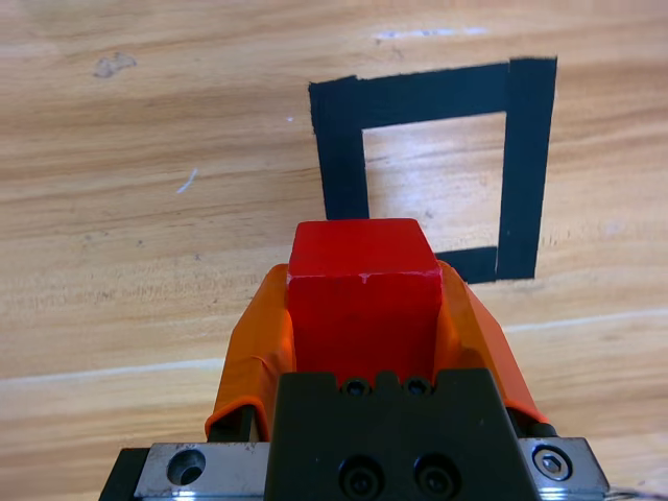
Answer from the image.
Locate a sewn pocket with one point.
This photo doesn't show any sewn pocket.
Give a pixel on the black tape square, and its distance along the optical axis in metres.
(529, 157), 0.183 meters
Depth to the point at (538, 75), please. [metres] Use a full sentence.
From the viewpoint of this photo, the point at (538, 75) is 0.169 meters away.
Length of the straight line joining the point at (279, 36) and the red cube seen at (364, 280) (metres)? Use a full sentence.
Measured point to point, the point at (279, 36) and the red cube seen at (364, 280) are 0.112 meters apart.
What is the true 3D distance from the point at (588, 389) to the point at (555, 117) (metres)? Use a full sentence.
Taking depth into account, the point at (588, 389) and the point at (555, 117) are 0.161 meters apart.
